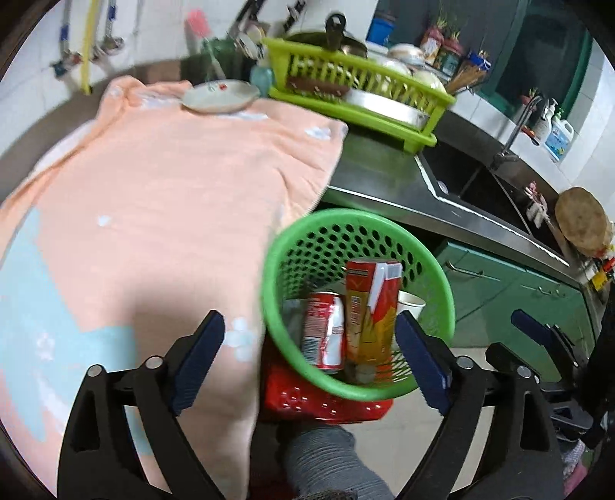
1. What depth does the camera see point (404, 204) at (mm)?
365
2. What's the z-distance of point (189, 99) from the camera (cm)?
41.3
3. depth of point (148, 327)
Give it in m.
0.164
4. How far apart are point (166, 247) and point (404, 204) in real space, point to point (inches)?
13.7
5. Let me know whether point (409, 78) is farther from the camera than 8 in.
yes
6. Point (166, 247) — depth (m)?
0.215
